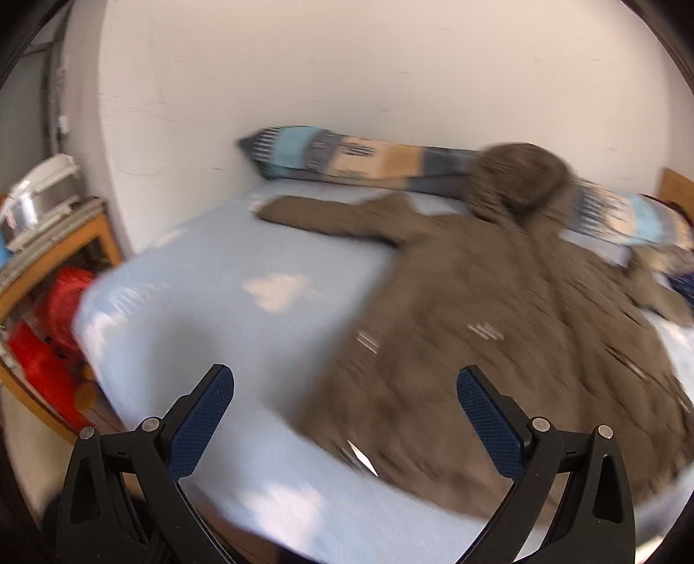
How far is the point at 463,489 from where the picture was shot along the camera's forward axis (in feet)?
0.488

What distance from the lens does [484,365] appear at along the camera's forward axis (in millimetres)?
233

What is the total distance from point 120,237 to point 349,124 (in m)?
1.094

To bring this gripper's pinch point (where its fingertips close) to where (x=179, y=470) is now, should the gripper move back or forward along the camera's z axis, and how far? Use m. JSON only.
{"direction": "back", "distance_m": 0.075}

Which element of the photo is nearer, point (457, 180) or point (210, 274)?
point (210, 274)

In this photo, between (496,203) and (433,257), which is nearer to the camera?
(433,257)

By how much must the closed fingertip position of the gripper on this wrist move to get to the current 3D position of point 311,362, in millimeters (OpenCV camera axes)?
(-41, 48, 166)

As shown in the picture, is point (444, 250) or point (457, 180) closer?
point (444, 250)

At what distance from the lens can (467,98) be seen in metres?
0.856

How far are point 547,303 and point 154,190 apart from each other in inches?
36.46

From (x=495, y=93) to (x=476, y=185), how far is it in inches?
27.48

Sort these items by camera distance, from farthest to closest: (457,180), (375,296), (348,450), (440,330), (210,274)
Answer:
(457,180)
(210,274)
(375,296)
(440,330)
(348,450)

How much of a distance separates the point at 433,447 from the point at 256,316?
28.0cm

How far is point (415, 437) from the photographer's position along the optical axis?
191mm

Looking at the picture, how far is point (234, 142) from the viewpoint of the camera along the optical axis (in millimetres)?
765

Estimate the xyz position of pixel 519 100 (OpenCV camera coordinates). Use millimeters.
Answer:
(733, -805, 751)

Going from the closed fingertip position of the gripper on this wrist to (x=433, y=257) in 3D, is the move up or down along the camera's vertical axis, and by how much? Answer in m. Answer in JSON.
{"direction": "up", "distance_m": 0.081}

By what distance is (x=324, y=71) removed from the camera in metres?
0.990

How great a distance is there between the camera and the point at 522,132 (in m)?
0.835

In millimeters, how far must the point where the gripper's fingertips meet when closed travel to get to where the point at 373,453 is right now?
114

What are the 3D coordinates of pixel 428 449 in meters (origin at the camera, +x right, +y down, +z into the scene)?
(0.065, 0.129, 0.182)

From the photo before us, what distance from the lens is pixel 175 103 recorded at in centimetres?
51.0

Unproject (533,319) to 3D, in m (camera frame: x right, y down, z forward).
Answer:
(0.233, 0.038, 0.278)

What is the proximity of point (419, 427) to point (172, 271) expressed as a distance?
0.538 m

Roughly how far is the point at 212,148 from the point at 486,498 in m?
0.993

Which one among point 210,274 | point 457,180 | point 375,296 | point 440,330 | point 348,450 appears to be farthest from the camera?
point 457,180

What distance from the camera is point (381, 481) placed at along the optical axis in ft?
0.607
